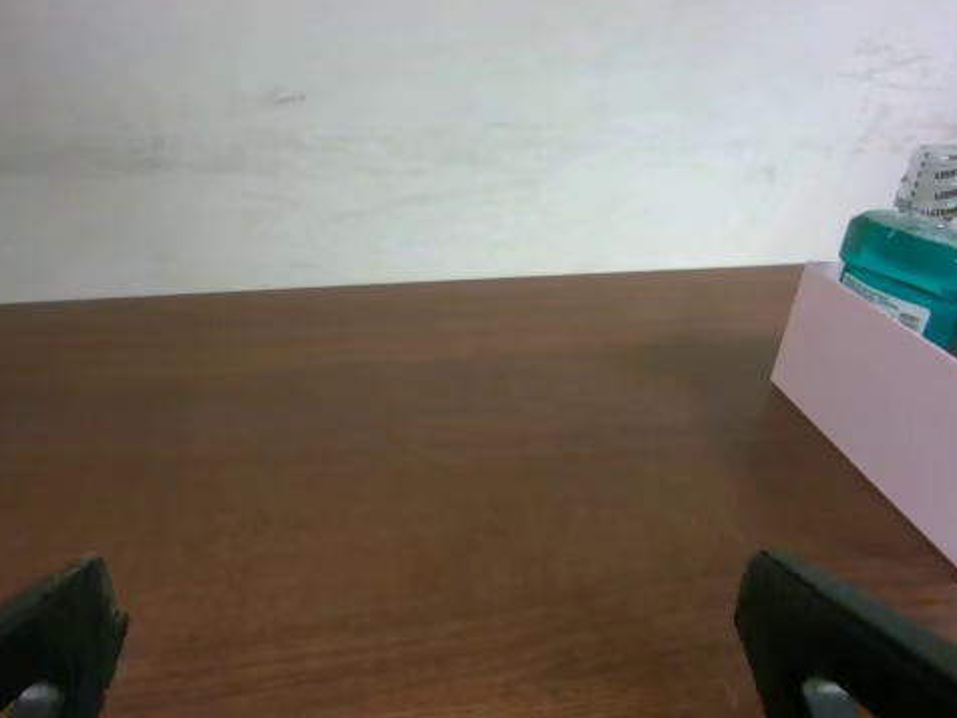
the teal bottle @ 919,266 left/right of gripper: right
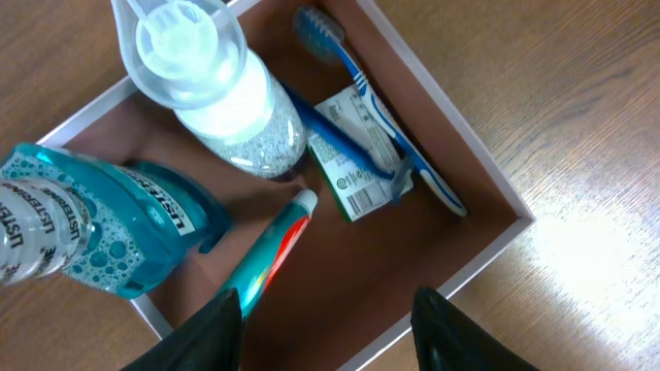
the teal bottle @ 157,215 left/right of gripper: left
